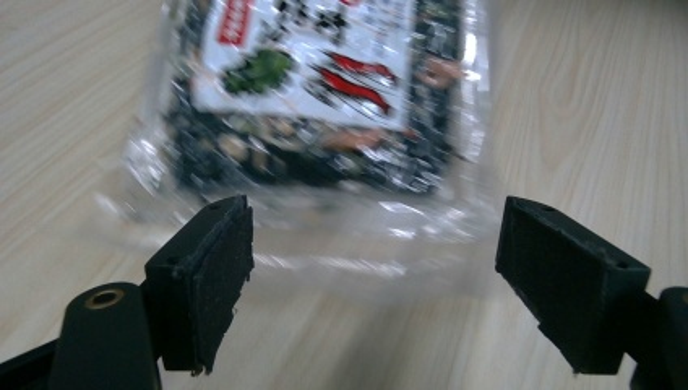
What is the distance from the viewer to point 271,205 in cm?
16.6

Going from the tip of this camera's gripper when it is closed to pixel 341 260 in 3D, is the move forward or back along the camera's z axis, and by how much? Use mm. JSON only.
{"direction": "forward", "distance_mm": 41}

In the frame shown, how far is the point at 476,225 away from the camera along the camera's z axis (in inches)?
6.51

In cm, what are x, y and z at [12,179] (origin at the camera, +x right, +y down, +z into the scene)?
(-16.0, -0.8, 16.8)

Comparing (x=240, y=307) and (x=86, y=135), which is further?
(x=86, y=135)

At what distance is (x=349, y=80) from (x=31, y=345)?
0.176 metres

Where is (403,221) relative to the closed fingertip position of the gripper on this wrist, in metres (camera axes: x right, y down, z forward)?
(0.018, 0.005, 0.051)

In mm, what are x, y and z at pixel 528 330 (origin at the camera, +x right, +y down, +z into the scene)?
(75, 55, 142)

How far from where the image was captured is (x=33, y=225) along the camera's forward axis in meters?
0.157

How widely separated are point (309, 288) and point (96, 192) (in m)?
0.113

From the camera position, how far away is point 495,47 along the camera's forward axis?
23.4 centimetres

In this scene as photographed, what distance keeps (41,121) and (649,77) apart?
14.28 inches

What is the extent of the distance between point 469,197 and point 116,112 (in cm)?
19.4

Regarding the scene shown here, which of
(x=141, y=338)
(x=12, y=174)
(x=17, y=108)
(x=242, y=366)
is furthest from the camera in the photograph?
(x=17, y=108)

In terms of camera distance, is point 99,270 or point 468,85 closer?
point 99,270

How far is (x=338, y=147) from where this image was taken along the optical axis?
0.171 metres

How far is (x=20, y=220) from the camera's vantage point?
0.158 meters

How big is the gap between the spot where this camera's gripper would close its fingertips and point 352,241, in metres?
0.047

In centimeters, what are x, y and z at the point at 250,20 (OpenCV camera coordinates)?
(-5.3, -9.9, 19.9)

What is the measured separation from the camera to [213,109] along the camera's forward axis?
6.95 inches

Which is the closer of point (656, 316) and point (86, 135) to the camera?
point (656, 316)

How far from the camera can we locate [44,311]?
5.45 inches

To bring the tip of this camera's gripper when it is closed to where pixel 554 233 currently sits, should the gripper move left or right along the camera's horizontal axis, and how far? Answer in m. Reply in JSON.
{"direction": "right", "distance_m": 0.037}

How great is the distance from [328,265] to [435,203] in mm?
60

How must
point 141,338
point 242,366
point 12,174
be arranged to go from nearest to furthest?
1. point 141,338
2. point 242,366
3. point 12,174

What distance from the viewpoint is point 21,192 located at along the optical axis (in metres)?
0.165

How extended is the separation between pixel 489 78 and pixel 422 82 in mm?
52
